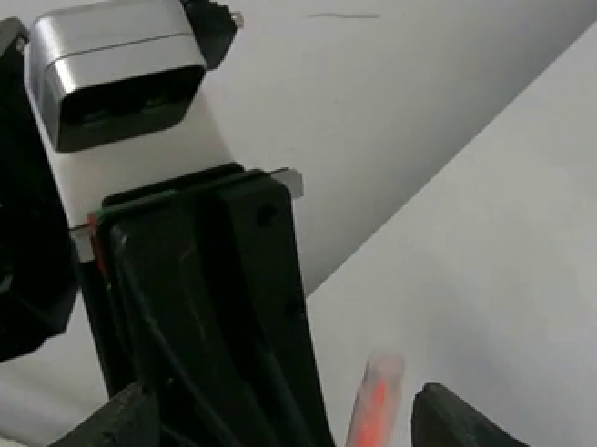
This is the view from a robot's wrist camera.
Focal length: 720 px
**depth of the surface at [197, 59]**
Close to 194 mm.

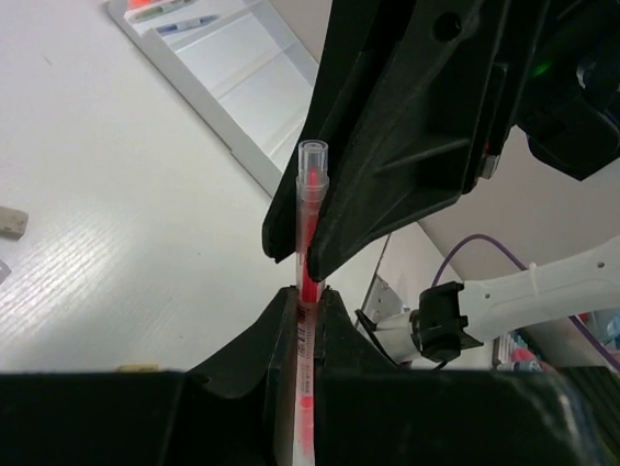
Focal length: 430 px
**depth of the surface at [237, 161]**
Close to 576 mm.

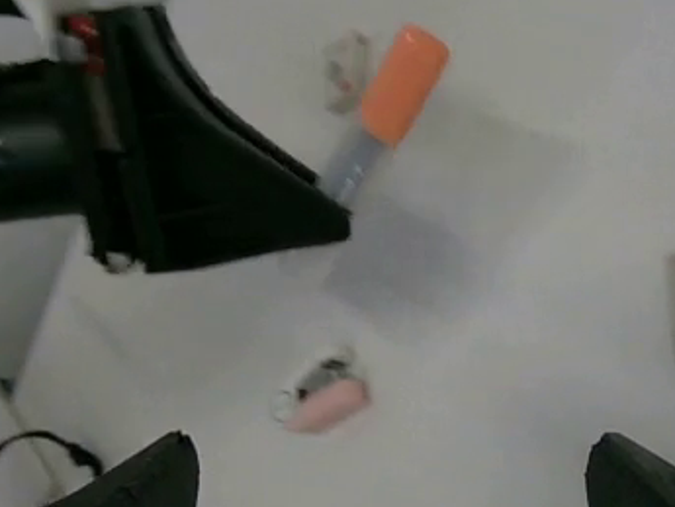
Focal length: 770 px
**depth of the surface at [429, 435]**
Close to 437 mm.

